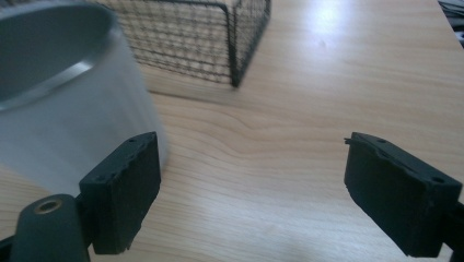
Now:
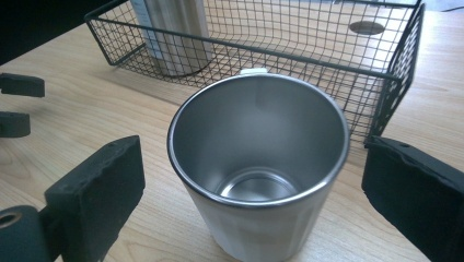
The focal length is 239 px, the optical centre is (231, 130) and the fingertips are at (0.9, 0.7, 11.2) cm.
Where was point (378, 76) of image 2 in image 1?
[205, 5]
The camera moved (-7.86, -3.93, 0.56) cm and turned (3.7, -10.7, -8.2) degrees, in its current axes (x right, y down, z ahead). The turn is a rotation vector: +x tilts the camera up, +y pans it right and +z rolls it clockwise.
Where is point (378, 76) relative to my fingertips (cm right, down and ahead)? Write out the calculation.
In image 1: (205, 5)
Lens distortion: small
With the camera's turn undone = (205, 5) rotated by (-3.7, 10.7, 8.2) degrees = (266, 24)
Shift in x = 266 - 378 = -112 px
Pixels from centre = 266 - 231 = 35 px
Depth = (focal length * move right - pixels from centre * move ahead) / shift = (239 * (-7.86) - 35 * 0.56) / (-112) = (-1878.54 - 19.6) / (-112) = -1898.14 / (-112) = 16.9 cm
Right of the camera = (x - centre x) * depth / focal length = (378 - 231) * 16.9 / 239 = 10.4 cm
Down from the camera = (y - centre y) * depth / focal length = (76 - 130) * 16.9 / 239 = -3.8 cm
Offset = (right, down, depth) - fingertips = (10.4, -3.8, 16.9) - (0.9, 0.7, 11.2) = (9.5, -4.5, 5.7) cm
If I closed now, would that point be between the fingertips? no
